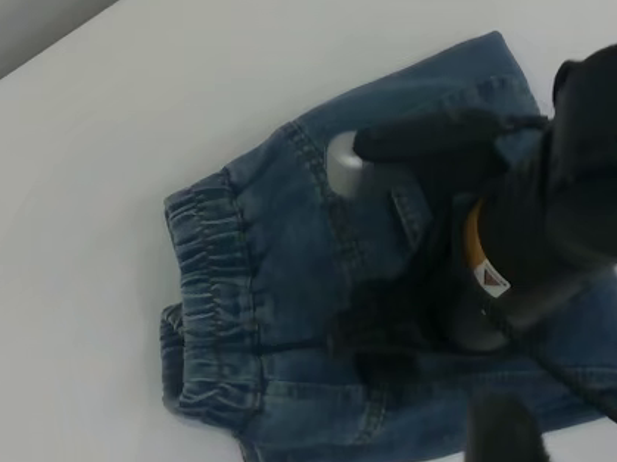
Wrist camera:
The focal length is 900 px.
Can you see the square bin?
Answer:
No.
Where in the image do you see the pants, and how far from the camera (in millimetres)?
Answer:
(280, 374), 463 mm
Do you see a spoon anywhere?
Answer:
No.
